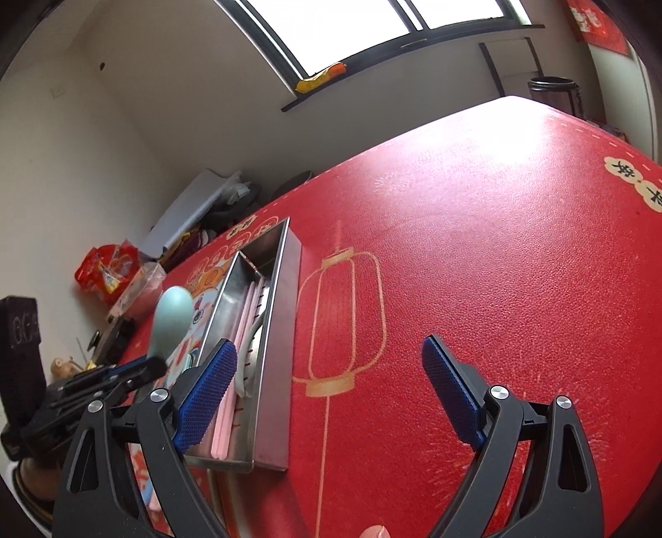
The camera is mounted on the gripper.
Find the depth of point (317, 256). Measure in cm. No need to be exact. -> 29 cm
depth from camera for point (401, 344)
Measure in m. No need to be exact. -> 0.16 m
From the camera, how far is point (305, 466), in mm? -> 130 mm
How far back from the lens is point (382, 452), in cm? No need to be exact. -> 12 cm
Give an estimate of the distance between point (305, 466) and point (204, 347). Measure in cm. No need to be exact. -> 15 cm
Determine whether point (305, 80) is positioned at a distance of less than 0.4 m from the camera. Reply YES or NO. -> NO
